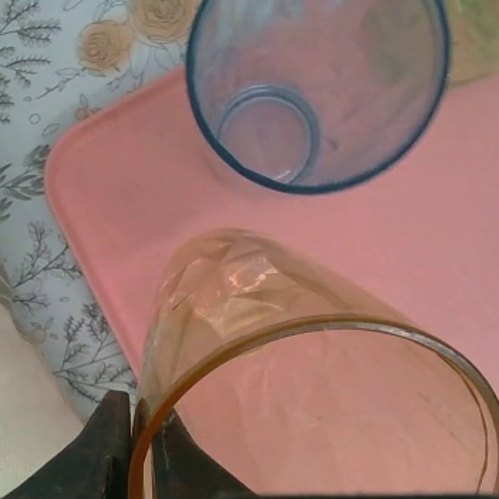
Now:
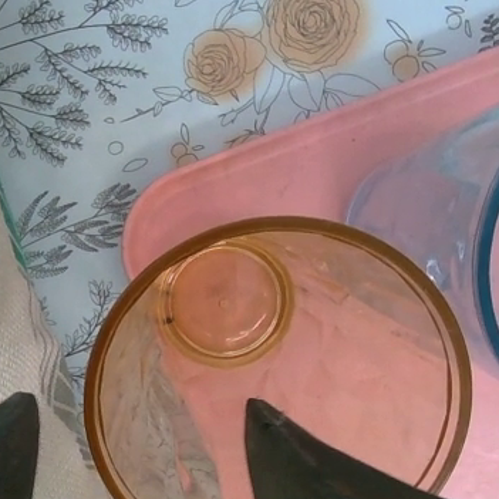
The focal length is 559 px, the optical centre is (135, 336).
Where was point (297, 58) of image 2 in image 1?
[158, 34]
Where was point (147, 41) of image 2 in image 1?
[47, 38]
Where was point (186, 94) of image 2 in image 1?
[81, 72]
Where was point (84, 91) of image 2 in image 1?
[7, 80]
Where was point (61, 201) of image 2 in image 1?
[0, 164]
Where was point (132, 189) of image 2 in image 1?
[50, 148]
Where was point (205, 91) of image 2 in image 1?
[94, 68]
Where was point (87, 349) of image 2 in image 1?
[33, 277]
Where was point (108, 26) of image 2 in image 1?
[18, 31]
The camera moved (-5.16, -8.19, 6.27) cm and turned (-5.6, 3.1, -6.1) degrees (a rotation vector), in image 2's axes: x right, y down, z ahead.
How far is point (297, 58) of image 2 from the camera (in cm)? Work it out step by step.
Same point in image 1: (158, 34)
Lens distortion: small
Without the rotation = (158, 34) rotated by (5.6, -3.1, 6.1) degrees = (165, -37)
Parallax in x = 165 − 297 = -132 px
Pixels from centre = 165 − 135 = 30 px
Depth = (focal length × move right − pixels from centre × move ahead) ÷ parallax = (559 × (-5.16) − 30 × 6.27) ÷ (-132) = (-2884.44 − 188.1) ÷ (-132) = -3072.54 ÷ (-132) = 23.3 cm
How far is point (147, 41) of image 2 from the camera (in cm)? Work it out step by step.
Same point in image 1: (47, 38)
Lens distortion: small
Without the rotation = (47, 38) rotated by (5.6, -3.1, 6.1) degrees = (47, -49)
Parallax in x = 47 − 147 = -100 px
Pixels from centre = 47 − 135 = -88 px
Depth = (focal length × move right − pixels from centre × move ahead) ÷ parallax = (559 × (-5.16) − (-88) × 6.27) ÷ (-100) = (-2884.44 − (-551.76)) ÷ (-100) = -2332.68 ÷ (-100) = 23.3 cm
